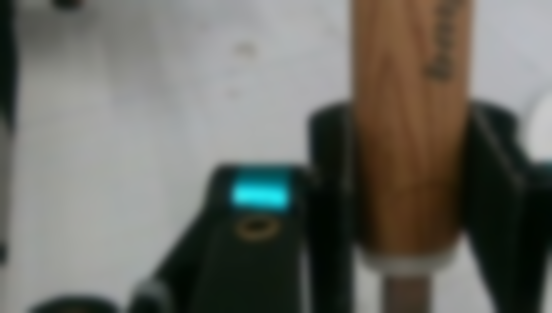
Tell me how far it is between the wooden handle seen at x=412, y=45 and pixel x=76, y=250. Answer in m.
Measured in 3D, the distance from the wooden handle seen at x=412, y=45 to pixel x=76, y=250 is 0.262 metres.
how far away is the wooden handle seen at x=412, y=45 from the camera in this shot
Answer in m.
Seen from the camera, the wooden handle seen at x=412, y=45 lies at a depth of 0.085 metres.
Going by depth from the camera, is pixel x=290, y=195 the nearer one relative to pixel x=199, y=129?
Yes.
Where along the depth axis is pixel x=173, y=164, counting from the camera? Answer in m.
Looking through the camera, pixel x=173, y=164 is about 0.338 metres away.
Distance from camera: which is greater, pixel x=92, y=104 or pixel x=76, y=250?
As for pixel x=92, y=104 and pixel x=76, y=250, the farther away is pixel x=92, y=104.
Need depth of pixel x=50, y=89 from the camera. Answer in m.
The distance between the lens and pixel x=50, y=89 is 0.402 metres.
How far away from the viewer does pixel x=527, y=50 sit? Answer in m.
Along the camera's viewing axis, pixel x=527, y=50 is 0.390 metres out.
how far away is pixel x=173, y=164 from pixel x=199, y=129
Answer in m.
The segment joining pixel x=199, y=129 and pixel x=173, y=164 has a length of 0.034 metres.
